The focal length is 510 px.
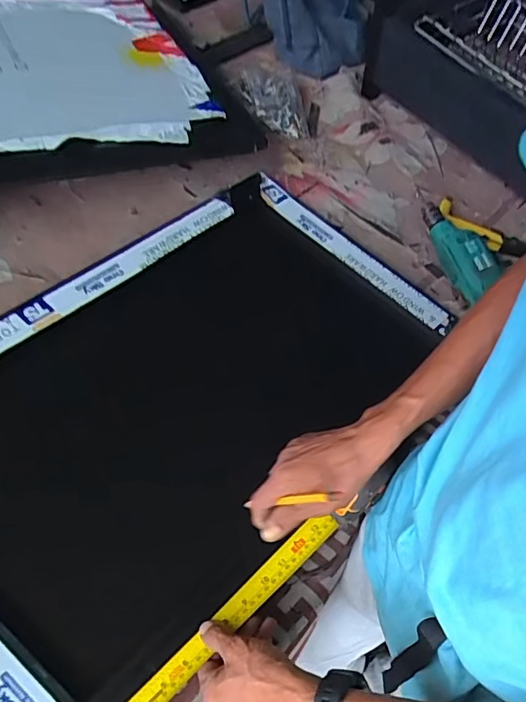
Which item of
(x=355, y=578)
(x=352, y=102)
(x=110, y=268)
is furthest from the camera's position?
(x=352, y=102)

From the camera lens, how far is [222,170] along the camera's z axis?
2.908 feet

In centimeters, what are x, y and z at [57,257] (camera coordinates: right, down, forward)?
(-26.4, -11.0, 79.1)

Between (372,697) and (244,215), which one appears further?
(244,215)

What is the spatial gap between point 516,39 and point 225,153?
624mm

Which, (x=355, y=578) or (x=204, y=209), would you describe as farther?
(x=204, y=209)

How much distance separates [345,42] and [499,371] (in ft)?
3.05

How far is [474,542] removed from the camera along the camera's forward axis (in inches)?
11.97

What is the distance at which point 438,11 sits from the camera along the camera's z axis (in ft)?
3.33

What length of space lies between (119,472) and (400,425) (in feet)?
1.54

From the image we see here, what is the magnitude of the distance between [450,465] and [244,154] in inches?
26.21

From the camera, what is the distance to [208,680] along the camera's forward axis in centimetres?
40.9

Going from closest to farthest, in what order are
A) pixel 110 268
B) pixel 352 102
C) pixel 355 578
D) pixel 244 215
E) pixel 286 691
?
pixel 286 691 → pixel 355 578 → pixel 110 268 → pixel 244 215 → pixel 352 102

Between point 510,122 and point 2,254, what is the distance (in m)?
0.85

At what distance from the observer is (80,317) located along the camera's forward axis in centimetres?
70.7

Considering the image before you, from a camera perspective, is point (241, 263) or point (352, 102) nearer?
point (241, 263)

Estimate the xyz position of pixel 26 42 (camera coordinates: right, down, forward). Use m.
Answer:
(-0.334, -0.436, 0.957)

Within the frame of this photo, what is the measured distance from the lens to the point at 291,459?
1.399 ft

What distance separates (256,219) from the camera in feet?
2.69

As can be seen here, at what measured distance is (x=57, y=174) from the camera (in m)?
0.80

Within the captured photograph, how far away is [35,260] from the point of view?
776 millimetres

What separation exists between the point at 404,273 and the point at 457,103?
14.86 inches

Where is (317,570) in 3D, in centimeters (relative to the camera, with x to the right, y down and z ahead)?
(5.9, 23.7, 50.3)
